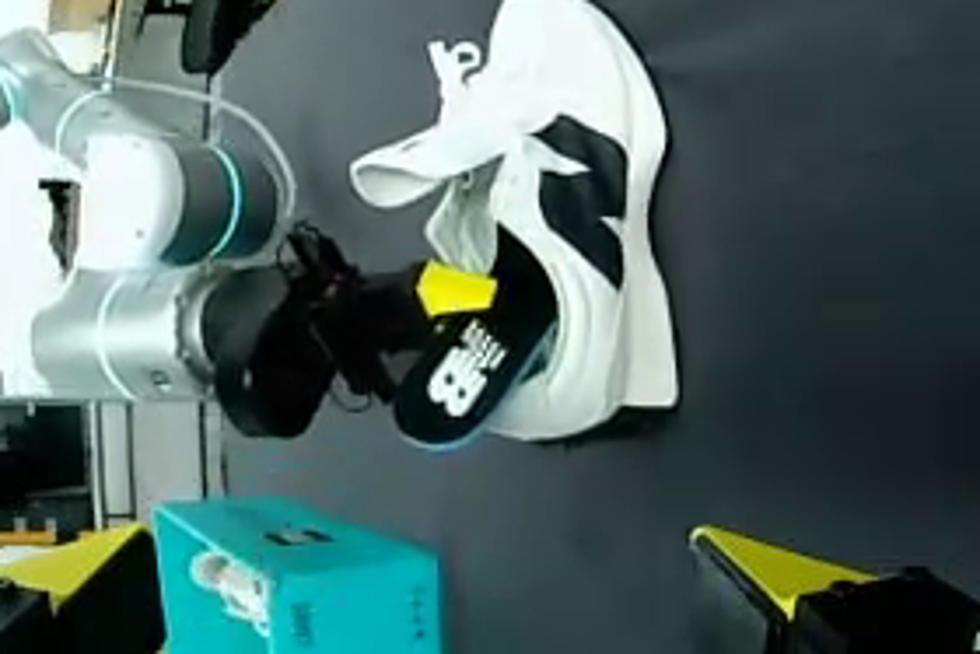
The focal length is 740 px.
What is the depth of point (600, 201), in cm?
40.8
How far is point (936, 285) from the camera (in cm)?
27.8
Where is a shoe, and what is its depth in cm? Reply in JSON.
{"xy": [544, 148], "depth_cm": 40.5}
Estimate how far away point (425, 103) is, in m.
0.649
